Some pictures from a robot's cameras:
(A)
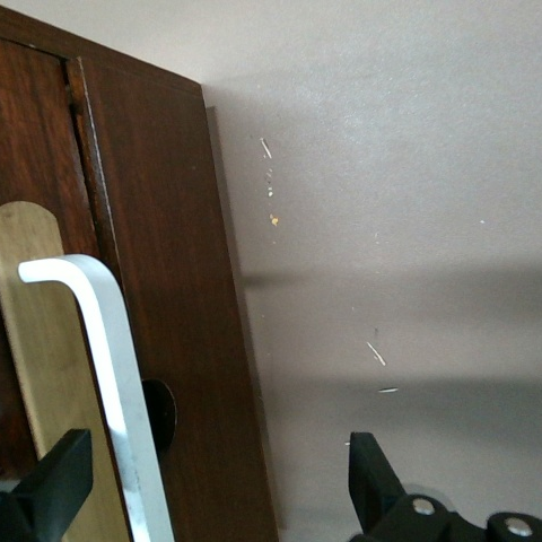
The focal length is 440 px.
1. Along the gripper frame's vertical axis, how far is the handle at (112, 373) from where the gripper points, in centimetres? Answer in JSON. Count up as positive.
{"up_cm": 3}
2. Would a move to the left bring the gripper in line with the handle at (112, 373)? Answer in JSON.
{"answer": true}
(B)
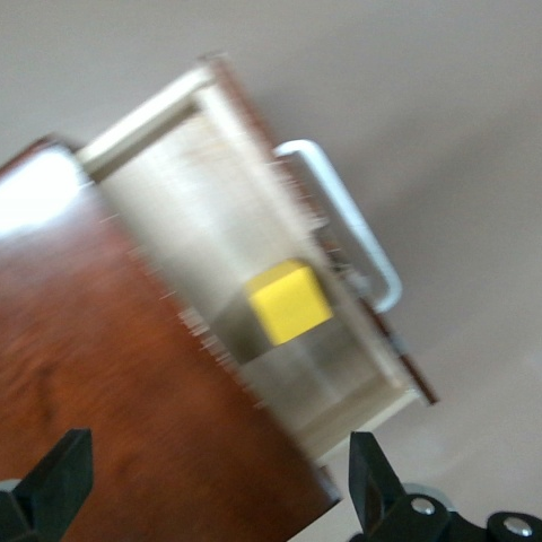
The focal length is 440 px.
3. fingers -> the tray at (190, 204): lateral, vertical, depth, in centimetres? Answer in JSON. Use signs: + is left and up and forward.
{"left_cm": 6, "up_cm": 11, "forward_cm": 33}
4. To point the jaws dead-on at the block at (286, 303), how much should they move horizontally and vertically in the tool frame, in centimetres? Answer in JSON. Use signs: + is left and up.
{"left_cm": -4, "up_cm": 2}
